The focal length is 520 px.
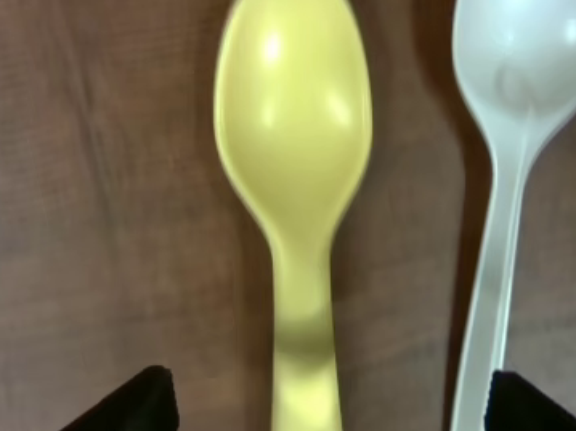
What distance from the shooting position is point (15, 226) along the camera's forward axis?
117mm

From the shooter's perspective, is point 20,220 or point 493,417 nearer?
point 493,417

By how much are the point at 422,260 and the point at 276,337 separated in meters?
0.04

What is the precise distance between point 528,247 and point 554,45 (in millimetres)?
50

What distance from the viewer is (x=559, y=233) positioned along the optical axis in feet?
0.42

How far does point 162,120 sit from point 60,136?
0.02 m

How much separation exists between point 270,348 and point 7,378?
58 mm

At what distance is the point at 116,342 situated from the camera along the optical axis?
122mm

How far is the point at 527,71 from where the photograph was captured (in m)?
0.11

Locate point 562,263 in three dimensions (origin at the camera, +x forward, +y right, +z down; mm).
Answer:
(130, 72, 13)

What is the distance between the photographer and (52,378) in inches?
4.80

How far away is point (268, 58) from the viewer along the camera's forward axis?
0.10 m

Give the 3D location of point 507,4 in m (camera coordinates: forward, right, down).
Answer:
(0.107, 0.047, -0.046)

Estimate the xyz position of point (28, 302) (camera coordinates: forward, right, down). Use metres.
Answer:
(0.119, -0.057, 0.019)

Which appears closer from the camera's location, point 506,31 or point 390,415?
point 506,31

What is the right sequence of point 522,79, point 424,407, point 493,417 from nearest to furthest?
point 493,417 → point 522,79 → point 424,407

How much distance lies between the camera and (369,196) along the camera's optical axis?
0.404ft

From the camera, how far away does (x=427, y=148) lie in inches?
4.84

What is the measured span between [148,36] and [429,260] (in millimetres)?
83

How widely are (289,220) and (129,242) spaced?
1.49 inches

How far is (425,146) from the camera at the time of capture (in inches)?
4.84

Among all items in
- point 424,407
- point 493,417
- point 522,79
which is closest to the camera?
point 493,417
